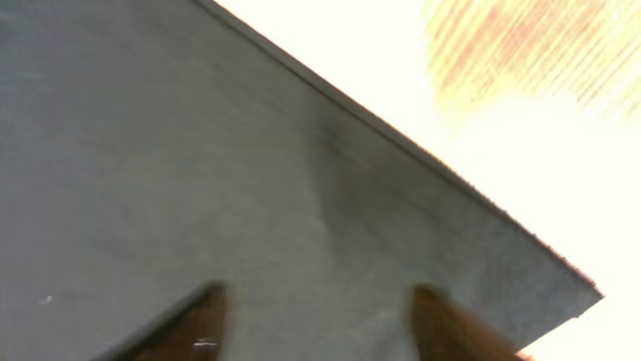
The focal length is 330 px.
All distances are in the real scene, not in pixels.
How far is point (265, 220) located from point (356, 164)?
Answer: approximately 5.7cm
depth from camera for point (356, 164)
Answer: approximately 15.2cm
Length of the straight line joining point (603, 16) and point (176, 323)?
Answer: approximately 16.4cm
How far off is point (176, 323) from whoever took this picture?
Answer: approximately 6.6cm
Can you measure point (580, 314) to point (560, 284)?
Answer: approximately 2.1cm
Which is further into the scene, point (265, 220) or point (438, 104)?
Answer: point (265, 220)
